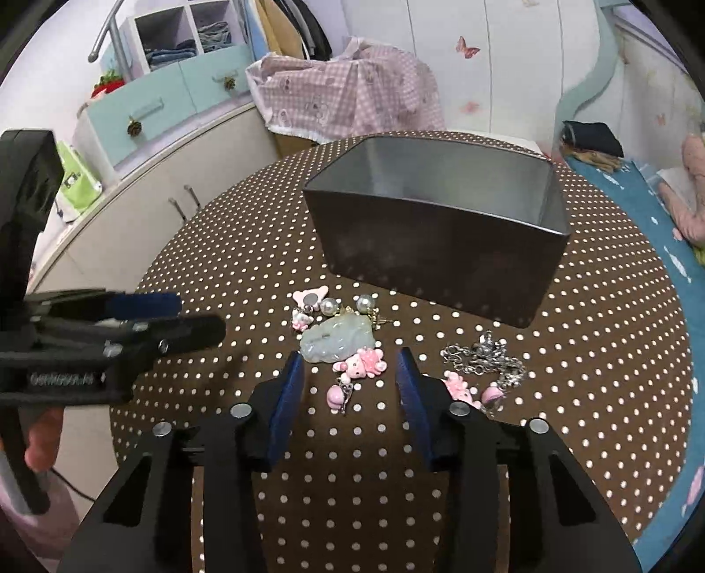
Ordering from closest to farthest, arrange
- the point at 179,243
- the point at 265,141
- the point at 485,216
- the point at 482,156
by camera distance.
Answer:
the point at 485,216 < the point at 482,156 < the point at 179,243 < the point at 265,141

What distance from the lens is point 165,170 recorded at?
2.063ft

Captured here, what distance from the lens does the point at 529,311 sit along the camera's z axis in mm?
125

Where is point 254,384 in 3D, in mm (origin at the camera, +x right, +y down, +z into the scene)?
(-55, 54, 149)

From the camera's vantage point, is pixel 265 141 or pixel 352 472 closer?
pixel 352 472

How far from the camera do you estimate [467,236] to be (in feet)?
0.375

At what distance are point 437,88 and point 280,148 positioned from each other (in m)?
0.845

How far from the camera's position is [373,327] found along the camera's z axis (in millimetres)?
157

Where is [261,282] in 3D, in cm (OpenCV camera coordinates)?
(-6.8, -0.9, 20.5)

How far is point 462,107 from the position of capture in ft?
3.742

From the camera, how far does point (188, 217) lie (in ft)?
2.451

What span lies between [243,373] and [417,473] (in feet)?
0.374

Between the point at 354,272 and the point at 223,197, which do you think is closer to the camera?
the point at 354,272

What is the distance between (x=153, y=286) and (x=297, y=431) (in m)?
0.229

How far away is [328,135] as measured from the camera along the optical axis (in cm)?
80.4

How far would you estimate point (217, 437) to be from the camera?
0.201ft

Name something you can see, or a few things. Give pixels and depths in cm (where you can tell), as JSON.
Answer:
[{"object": "pale green jade pendant", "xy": [336, 339], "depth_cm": 14.9}, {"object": "blue bed", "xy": [661, 198]}, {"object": "grey metal tin", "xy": [434, 246], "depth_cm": 12.9}, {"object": "silver chain", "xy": [484, 359]}]

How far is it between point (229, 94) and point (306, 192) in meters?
1.084
